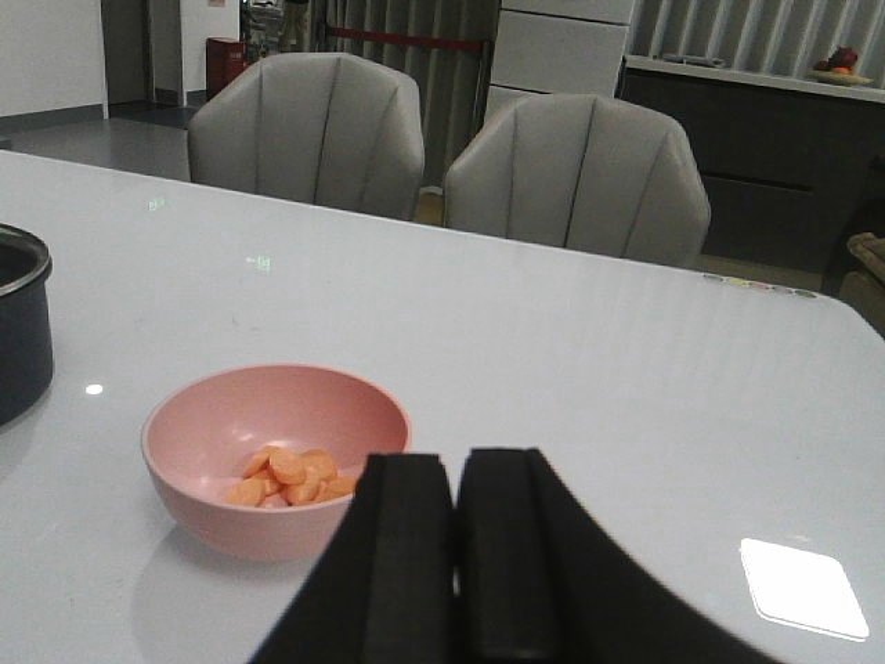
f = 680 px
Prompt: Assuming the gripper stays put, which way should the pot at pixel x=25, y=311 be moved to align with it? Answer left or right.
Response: right

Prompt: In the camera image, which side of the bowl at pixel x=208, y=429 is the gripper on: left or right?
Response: right

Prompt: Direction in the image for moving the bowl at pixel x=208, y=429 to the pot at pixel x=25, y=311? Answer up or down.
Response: up

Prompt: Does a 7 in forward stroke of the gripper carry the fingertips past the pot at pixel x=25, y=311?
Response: No.

